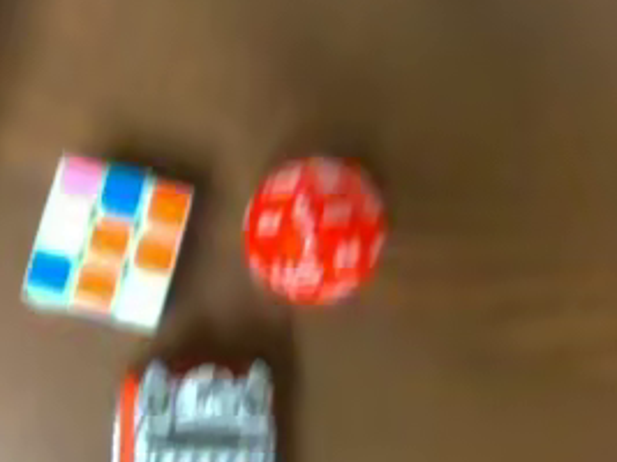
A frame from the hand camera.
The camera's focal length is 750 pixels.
the spot at (266, 292) distance to camera - 36.1 cm
the spot at (345, 269) distance to camera - 31.4 cm
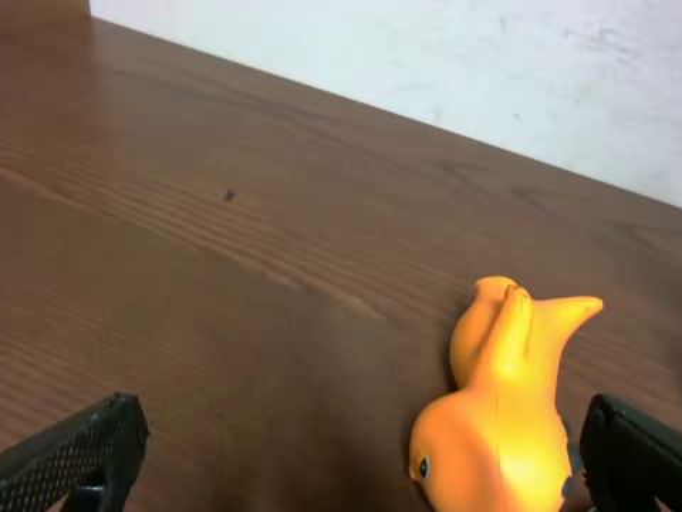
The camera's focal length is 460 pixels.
the spot at (529, 414) distance to camera - 19.9 cm
the spot at (638, 81) distance to camera - 47.6 cm
